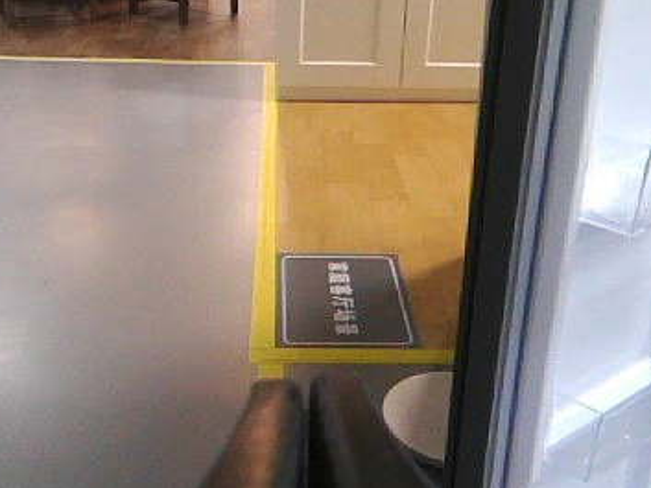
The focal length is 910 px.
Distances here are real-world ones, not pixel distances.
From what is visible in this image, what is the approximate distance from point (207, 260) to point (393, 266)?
0.459m

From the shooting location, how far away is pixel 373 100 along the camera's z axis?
3615 mm

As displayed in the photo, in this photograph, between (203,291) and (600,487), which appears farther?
(203,291)

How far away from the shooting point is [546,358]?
0.882m

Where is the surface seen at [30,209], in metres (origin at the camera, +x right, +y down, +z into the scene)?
(-0.818, -0.097, 2.508)

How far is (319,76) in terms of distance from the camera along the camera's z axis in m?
3.587

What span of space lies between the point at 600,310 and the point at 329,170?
192.2cm

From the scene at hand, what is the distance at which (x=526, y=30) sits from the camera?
77.2cm

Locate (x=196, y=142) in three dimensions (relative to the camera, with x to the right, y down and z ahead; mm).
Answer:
(-435, -342, 3043)

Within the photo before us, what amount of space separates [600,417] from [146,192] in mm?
1864

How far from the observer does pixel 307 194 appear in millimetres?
2667

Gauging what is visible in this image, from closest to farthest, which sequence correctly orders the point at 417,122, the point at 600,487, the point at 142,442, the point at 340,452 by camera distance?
1. the point at 340,452
2. the point at 600,487
3. the point at 142,442
4. the point at 417,122

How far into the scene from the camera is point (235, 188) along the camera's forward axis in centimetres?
268.3

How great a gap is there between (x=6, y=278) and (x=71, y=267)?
14.9cm

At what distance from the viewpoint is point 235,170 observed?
2.813 metres

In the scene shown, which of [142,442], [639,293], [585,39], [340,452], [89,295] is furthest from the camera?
[89,295]

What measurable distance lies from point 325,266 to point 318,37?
154.4 cm

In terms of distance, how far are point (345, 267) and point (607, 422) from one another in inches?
49.10

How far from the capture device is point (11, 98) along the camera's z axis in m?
3.460

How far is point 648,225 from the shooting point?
32.55 inches

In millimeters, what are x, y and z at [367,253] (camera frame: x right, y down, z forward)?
(107, 23, 2316)

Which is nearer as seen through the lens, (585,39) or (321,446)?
(321,446)

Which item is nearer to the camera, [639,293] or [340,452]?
[340,452]
